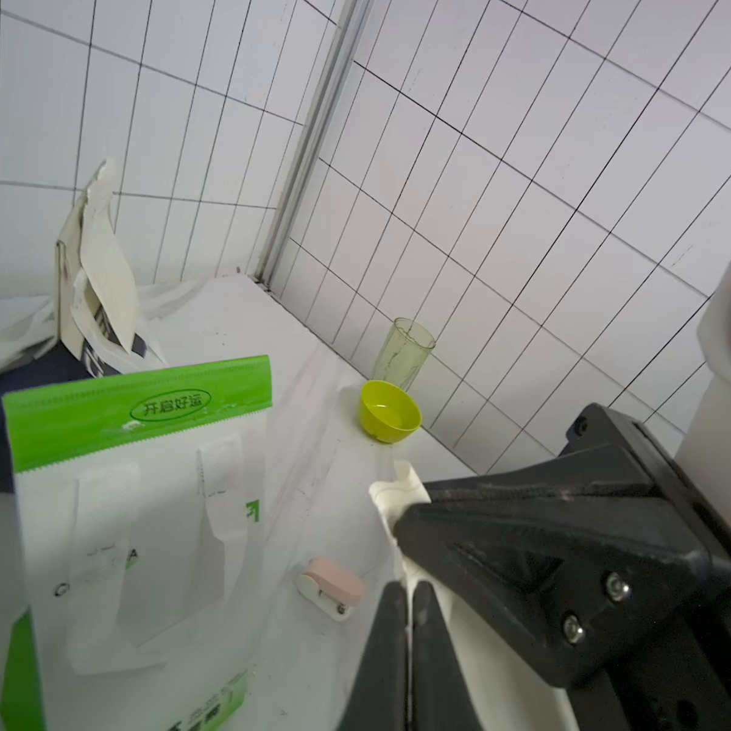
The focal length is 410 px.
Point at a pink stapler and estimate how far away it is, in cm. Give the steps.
Pixel: (328, 585)
Edges: (307, 568), (354, 605)
Span in pixels = sqrt((354 - 307)**2 + (605 - 568)**2) = 60 px
Actual span ~ 6.1 cm
Depth = focal length * actual span / span in pixels = 410 * 6.1 / 60 = 41.7 cm
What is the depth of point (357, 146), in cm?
77.1
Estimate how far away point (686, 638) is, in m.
0.11
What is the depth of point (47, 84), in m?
0.45
